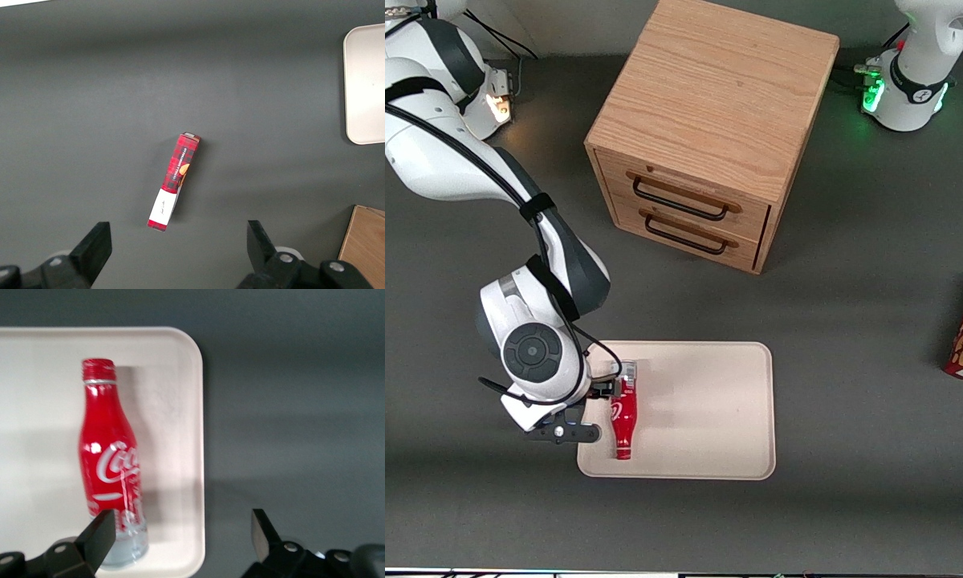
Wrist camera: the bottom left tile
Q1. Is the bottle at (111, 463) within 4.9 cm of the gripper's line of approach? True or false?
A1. False

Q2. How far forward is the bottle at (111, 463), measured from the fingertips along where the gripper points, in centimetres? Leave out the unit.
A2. 4.1

